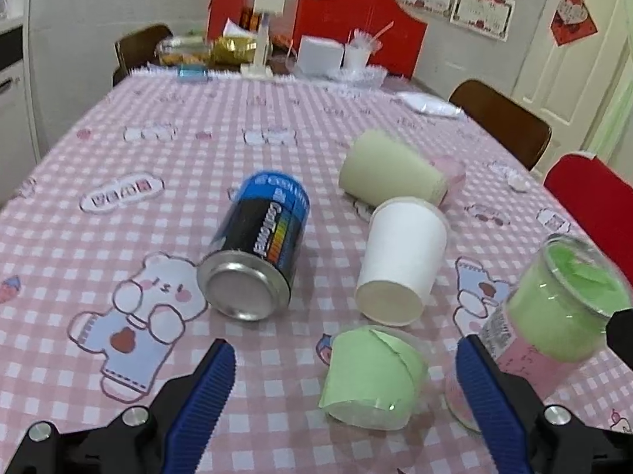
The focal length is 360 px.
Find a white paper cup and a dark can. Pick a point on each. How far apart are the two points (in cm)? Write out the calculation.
White paper cup: pixel (407, 238), depth: about 27.3 cm
Dark can: pixel (247, 267), depth: about 21.5 cm
Difference in the image plane: about 10.9 cm
Depth difference = 27.3 - 21.5 = 5.8 cm
Distance = sqrt(difference in the image plane^2 + depth difference^2) = sqrt(10.9^2 + 5.8^2) = 12.3 cm
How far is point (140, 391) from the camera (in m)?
0.187
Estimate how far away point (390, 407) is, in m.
0.180
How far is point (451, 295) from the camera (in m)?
0.325
